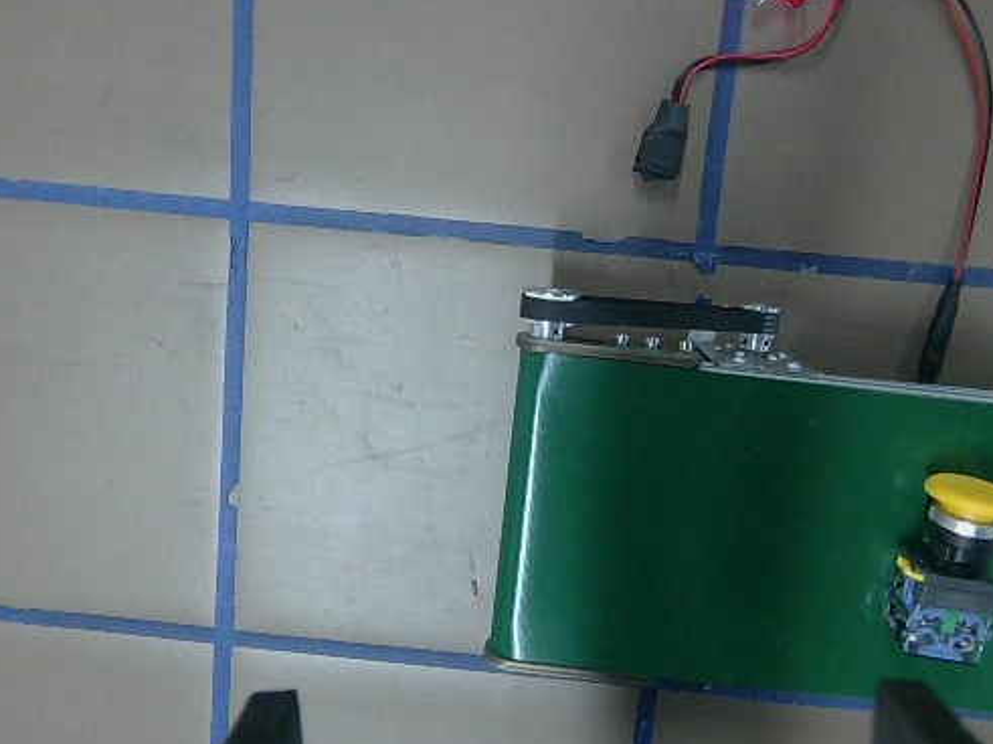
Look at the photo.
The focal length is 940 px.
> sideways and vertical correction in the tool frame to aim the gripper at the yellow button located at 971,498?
The in-plane displacement from the gripper axis to the yellow button located at 971,498 amounts to 7.3 inches right and 1.0 inches down.
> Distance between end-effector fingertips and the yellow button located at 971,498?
Around 12.1 inches to the yellow button located at 971,498.
